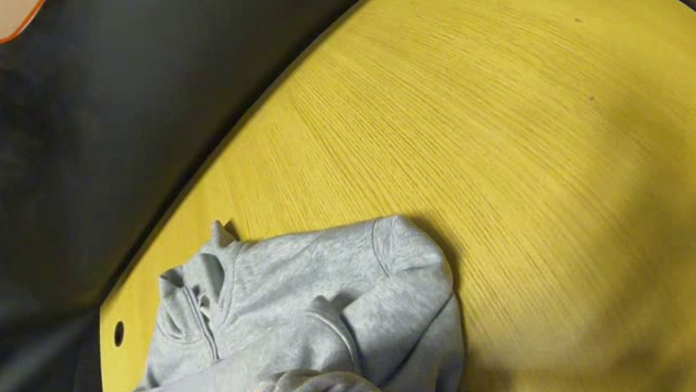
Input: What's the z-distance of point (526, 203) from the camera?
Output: roughly 20.9 cm
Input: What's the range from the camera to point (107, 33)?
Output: roughly 26.5 cm
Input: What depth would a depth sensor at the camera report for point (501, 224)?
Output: roughly 21.5 cm
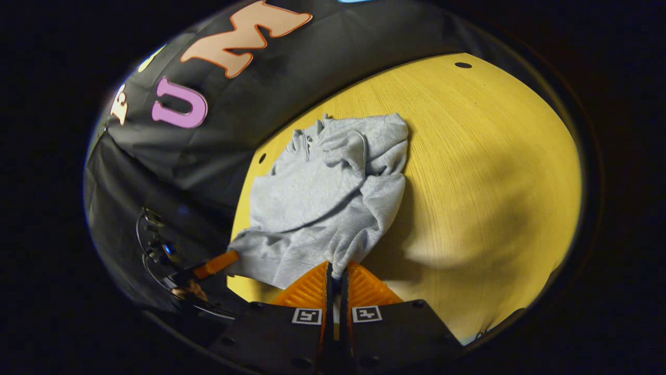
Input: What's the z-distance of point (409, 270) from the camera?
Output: roughly 17.7 cm
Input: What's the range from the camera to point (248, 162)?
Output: roughly 72.6 cm
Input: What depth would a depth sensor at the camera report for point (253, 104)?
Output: roughly 45.8 cm
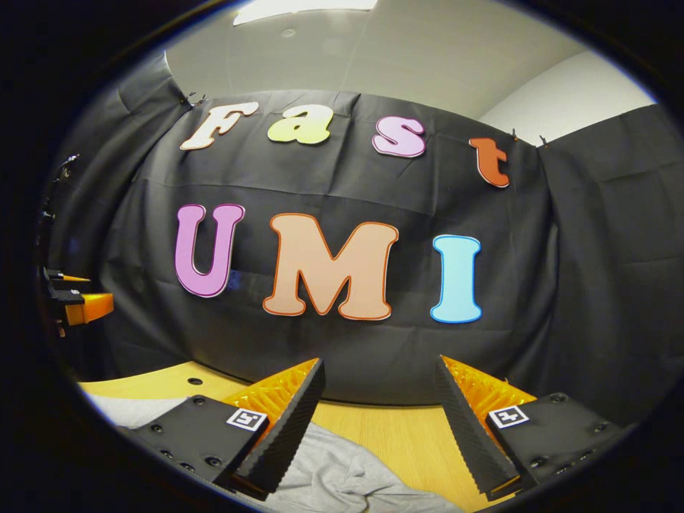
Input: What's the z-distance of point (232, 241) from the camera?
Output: roughly 63.2 cm
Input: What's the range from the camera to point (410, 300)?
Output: roughly 62.8 cm
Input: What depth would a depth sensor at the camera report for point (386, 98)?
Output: roughly 78.3 cm
